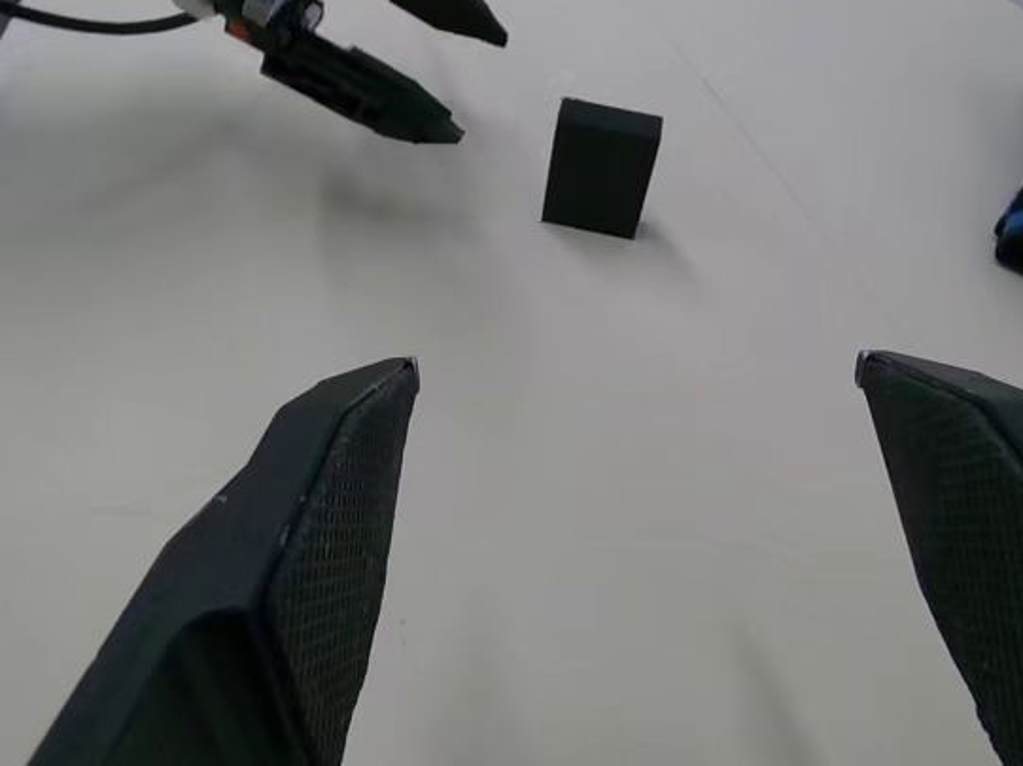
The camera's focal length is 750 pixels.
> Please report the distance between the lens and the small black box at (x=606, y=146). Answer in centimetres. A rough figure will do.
Approx. 30 cm
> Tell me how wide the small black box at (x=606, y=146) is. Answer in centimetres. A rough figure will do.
Approx. 4 cm
